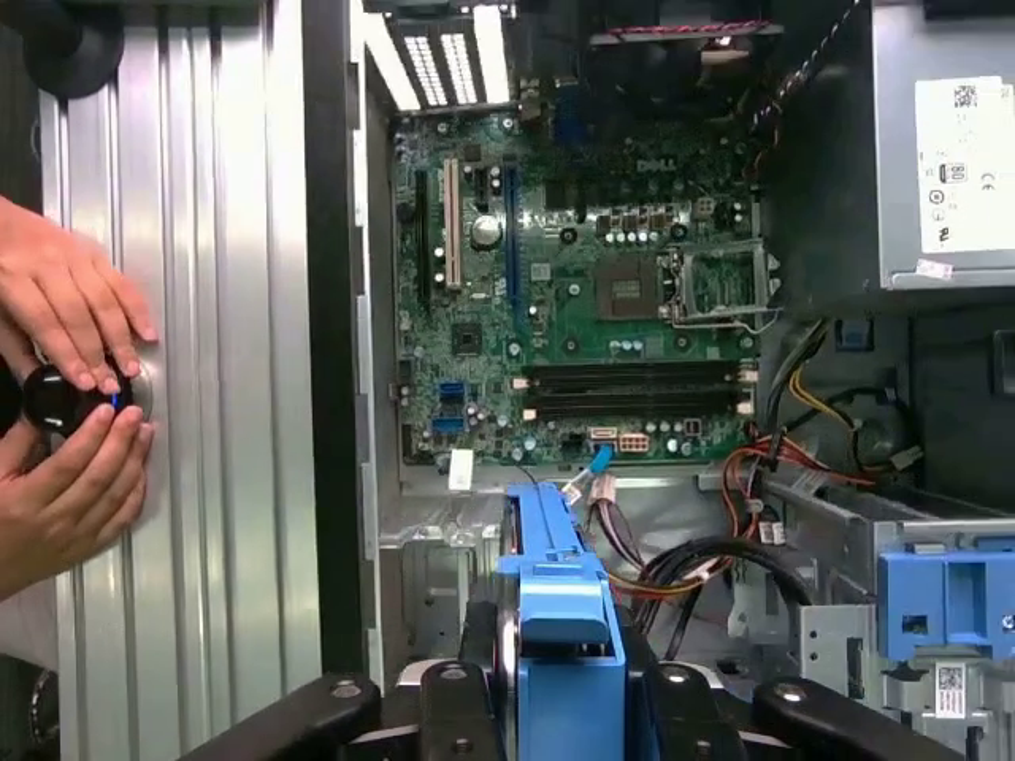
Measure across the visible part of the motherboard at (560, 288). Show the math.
True span ≈ 24.9 cm
Endpoints: (397, 288), (769, 288)
Span in the image = 769 − 397 = 372 px
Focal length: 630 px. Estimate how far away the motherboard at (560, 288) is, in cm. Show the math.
Distance from the camera = focal length × true span ÷ span in the image = 630 × 24.9 ÷ 372 = 42.2 cm
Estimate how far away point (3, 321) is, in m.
0.42
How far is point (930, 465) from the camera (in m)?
0.41
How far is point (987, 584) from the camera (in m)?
0.27
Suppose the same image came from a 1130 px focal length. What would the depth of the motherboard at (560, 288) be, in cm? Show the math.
Distance from the camera = focal length × true span ÷ span in the image = 1130 × 24.9 ÷ 372 = 75.6 cm
